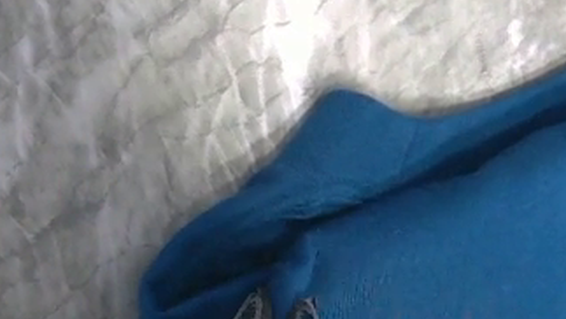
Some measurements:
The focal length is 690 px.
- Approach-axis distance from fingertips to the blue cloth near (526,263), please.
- approx. 4.0 centimetres
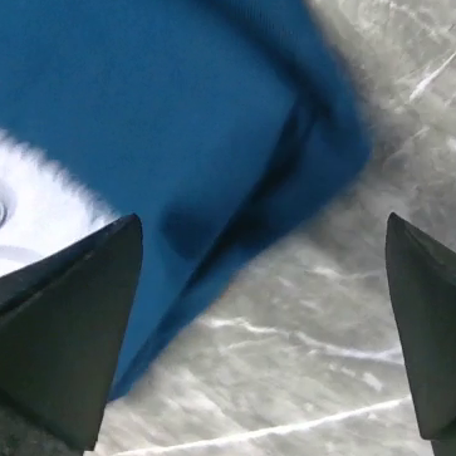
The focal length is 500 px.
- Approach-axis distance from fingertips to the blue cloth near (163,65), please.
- approx. 4.0 centimetres
